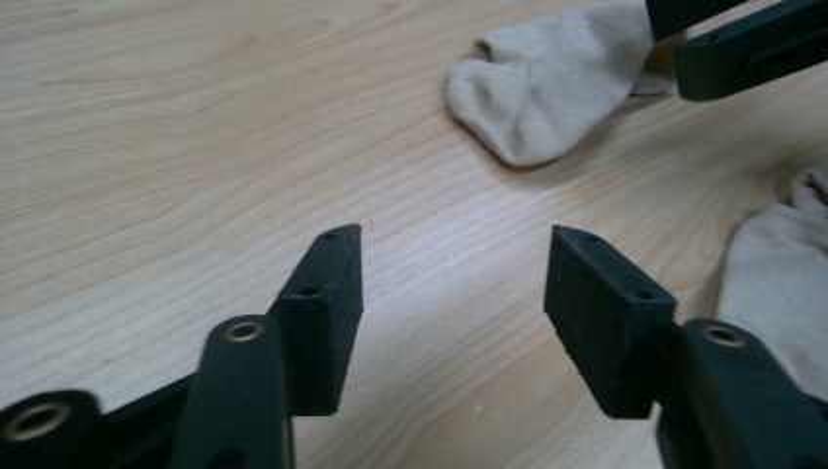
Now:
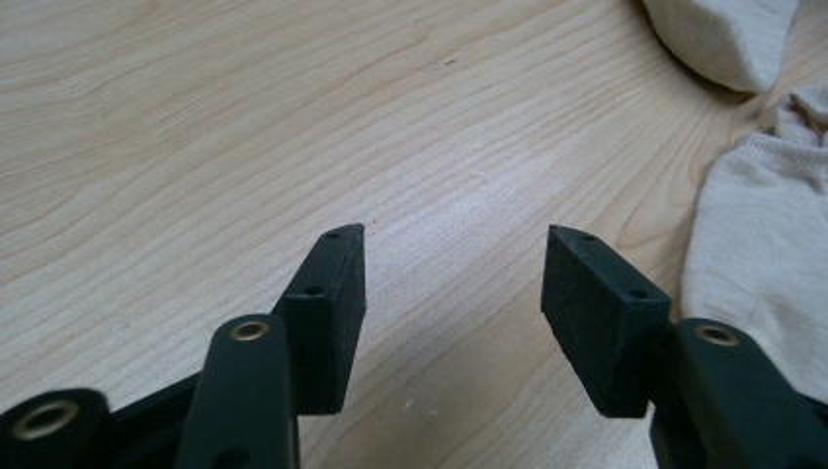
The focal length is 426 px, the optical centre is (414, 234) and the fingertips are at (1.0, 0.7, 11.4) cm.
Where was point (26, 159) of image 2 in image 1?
[146, 163]
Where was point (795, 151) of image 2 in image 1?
[812, 222]
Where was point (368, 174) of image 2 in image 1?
[441, 206]
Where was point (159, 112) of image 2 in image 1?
[259, 133]
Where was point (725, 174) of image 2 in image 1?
[750, 237]
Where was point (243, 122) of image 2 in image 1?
[332, 148]
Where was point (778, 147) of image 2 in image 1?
[796, 217]
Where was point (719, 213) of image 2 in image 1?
[746, 270]
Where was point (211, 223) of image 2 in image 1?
[306, 235]
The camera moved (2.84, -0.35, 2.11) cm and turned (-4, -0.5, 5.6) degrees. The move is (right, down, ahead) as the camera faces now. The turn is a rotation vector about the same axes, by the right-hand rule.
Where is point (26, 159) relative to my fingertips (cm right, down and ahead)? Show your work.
Match in image 1: (146, 163)
Lens distortion: small
With the camera's turn undone = (146, 163) rotated by (4, 0.5, -5.6) degrees = (141, 159)
Parallax in x = 141 - 26 = 115 px
Pixels from centre = 141 - 414 = -273 px
Depth = (focal length * move right - pixels from centre * move ahead) / parallax = (426 * 2.84 - (-273) * 2.11) / 115 = (1209.84 - (-576.03)) / 115 = 1785.87 / 115 = 15.5 cm
Right of the camera ~ -14.3 cm
Down from the camera ~ -2.8 cm
Offset = (right, down, depth) - fingertips = (-14.3, -2.8, 15.5) - (1.0, 0.7, 11.4) = (-15.3, -3.5, 4.1) cm
Is that point where the fingertips would close? no
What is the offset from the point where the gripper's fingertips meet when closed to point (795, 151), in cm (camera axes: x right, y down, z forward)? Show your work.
Match in image 1: (812, 222)
Lens distortion: small
With the camera's turn undone = (812, 222) rotated by (4, 0.5, -5.6) degrees = (818, 152)
Parallax in x = 818 - 795 = 23 px
Pixels from centre = 818 - 414 = 404 px
Depth = (focal length * move right - pixels from centre * move ahead) / parallax = (426 * 2.84 - 404 * 2.11) / 23 = (1209.84 - 852.44) / 23 = 357.4 / 23 = 15.5 cm
Right of the camera ~ 14.0 cm
Down from the camera ~ -3.1 cm
Offset = (right, down, depth) - fingertips = (14.0, -3.1, 15.5) - (1.0, 0.7, 11.4) = (13.0, -3.8, 4.1) cm
Is that point where the fingertips would close? no
